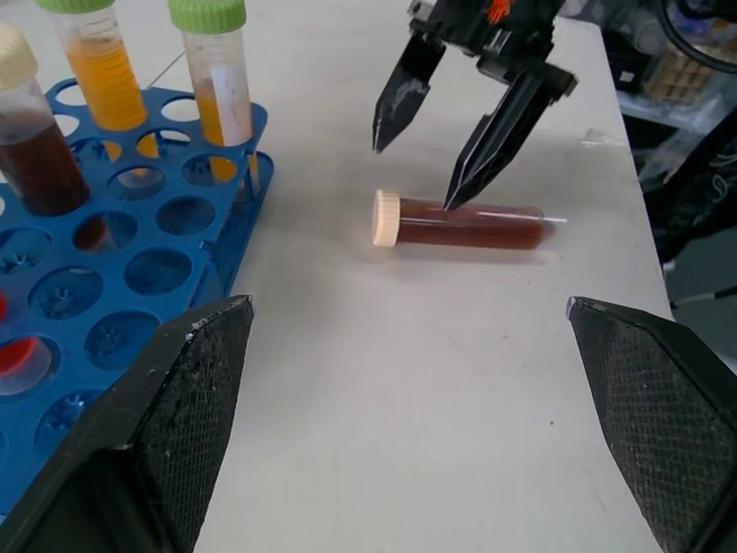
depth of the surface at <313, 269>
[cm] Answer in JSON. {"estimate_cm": 26.5}
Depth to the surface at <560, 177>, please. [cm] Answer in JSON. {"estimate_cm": 34.0}
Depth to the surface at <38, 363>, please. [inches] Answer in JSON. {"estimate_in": 7.3}
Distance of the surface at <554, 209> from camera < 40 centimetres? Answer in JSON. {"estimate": true}
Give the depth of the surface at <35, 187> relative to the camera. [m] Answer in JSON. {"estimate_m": 0.199}
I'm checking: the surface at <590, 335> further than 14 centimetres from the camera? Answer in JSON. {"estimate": false}
